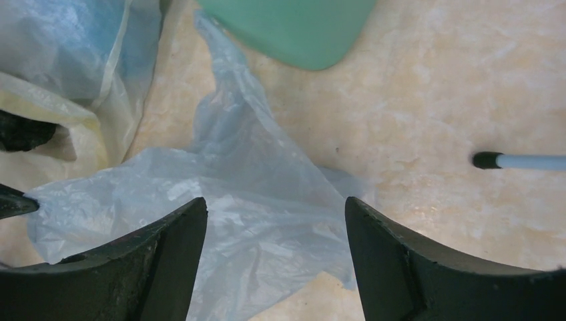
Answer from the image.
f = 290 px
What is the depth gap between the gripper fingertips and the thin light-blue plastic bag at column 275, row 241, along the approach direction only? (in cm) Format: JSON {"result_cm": 6.6}
